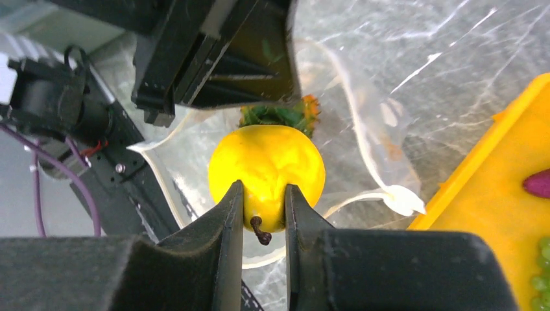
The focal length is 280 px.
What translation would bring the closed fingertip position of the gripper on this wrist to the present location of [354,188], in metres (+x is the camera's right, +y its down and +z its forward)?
(0.110, 0.030, 0.244)

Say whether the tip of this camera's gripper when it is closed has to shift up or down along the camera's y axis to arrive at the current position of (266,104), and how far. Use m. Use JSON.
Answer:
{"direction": "up", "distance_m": 0.049}

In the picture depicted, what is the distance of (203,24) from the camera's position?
0.300 feet

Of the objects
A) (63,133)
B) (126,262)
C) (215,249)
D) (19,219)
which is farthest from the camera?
(19,219)

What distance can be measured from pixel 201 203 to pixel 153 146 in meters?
0.109

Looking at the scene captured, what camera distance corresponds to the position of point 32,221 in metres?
0.409

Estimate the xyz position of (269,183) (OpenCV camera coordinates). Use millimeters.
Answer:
(-5, 15, 140)

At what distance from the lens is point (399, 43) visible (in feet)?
1.396

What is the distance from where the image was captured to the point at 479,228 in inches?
14.68

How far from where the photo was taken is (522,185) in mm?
378

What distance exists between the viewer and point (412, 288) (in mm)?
30

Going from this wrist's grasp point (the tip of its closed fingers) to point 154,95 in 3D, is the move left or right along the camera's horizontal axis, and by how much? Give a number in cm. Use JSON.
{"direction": "left", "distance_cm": 4.5}

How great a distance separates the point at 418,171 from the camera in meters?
0.393

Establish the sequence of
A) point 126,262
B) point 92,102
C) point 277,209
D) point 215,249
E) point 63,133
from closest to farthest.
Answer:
1. point 126,262
2. point 215,249
3. point 277,209
4. point 63,133
5. point 92,102

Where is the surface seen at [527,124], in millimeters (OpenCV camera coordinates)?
(349, -42, 392)

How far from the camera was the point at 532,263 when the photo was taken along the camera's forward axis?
0.361m

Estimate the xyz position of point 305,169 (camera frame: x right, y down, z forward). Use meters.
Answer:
(0.015, 0.009, 0.163)

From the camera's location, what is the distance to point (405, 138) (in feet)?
1.314

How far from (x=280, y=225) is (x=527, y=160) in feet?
1.386

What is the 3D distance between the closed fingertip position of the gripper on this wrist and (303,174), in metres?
0.024

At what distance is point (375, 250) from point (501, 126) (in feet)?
1.307

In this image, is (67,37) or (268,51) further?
(67,37)

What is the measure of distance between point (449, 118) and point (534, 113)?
112 millimetres

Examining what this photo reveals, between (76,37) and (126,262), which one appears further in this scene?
(76,37)

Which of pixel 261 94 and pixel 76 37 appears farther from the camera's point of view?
pixel 76 37

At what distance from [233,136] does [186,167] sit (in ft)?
0.881

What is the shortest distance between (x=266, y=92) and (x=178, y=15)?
0.272 feet
